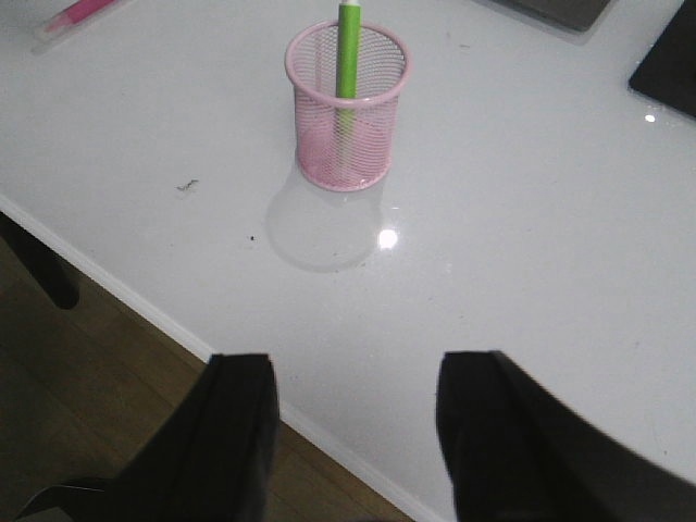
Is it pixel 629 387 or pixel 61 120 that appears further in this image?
pixel 61 120

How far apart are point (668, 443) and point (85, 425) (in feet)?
3.510

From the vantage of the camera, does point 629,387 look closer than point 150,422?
Yes

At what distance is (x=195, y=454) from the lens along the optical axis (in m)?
0.082

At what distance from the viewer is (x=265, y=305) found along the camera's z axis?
38.5 cm

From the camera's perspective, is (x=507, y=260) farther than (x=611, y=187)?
No

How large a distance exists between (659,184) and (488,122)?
152 millimetres

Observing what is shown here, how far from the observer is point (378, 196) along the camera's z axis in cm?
44.0

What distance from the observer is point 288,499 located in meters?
1.026

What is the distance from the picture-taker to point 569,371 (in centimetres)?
36.7

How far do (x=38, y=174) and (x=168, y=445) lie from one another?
427 mm

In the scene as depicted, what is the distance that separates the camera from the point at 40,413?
1.101m

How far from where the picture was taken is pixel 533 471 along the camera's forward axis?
0.264 feet

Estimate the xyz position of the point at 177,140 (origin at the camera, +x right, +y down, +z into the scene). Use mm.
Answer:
(-144, -93, 463)

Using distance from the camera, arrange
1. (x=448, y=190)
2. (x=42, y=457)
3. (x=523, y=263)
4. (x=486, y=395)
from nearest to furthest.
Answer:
1. (x=486, y=395)
2. (x=523, y=263)
3. (x=448, y=190)
4. (x=42, y=457)

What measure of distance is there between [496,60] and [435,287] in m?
0.270

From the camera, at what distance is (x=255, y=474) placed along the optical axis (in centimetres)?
8.7

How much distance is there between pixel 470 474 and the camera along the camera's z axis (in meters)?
0.087

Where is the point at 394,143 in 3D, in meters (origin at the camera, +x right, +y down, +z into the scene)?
(0.044, -0.093, 0.471)

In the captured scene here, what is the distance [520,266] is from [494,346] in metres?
0.071

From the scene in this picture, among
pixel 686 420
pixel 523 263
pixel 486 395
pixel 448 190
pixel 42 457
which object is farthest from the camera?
pixel 42 457

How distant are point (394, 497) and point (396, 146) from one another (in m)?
0.281

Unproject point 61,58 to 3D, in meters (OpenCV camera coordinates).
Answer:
(-0.268, -0.180, 0.512)
